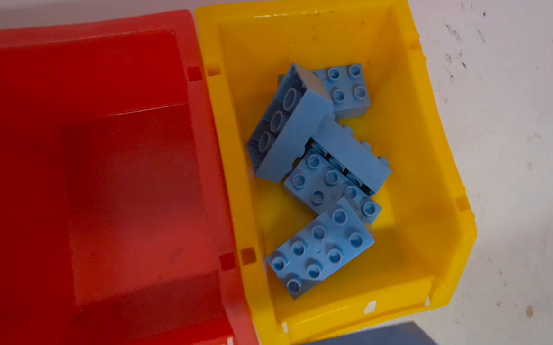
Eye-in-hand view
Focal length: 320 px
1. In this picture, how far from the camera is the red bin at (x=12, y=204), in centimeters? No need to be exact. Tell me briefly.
The red bin at (x=12, y=204) lies at roughly 19 centimeters from the camera.
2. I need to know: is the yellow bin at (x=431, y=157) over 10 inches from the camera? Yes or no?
no
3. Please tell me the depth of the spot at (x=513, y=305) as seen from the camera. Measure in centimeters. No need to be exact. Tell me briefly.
Seen from the camera, the spot at (x=513, y=305) lies at a depth of 22 centimeters.
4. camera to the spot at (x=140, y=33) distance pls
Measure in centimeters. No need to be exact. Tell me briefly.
The z-distance from the camera to the spot at (x=140, y=33) is 18 centimeters.
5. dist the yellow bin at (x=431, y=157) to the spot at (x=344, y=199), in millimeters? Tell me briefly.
As the crow flies, the yellow bin at (x=431, y=157) to the spot at (x=344, y=199) is 53 millimeters.
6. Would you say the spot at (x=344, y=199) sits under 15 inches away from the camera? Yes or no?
yes
